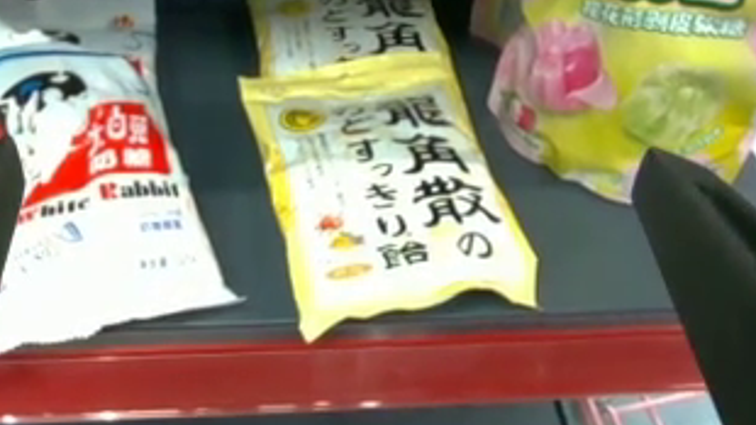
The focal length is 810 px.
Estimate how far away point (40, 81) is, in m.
0.388
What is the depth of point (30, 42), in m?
0.403
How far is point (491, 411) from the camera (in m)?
0.725
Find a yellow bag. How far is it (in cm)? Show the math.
Position in the image: (398, 218)
Endpoints: (278, 220), (486, 167)
Size in the image = √((486 − 278)² + (220 − 167)²) = 215 px
True size ≈ 11.2 cm
Distance = focal length × true size ÷ size in the image = 810 × 11.2 ÷ 215 = 42.2 cm
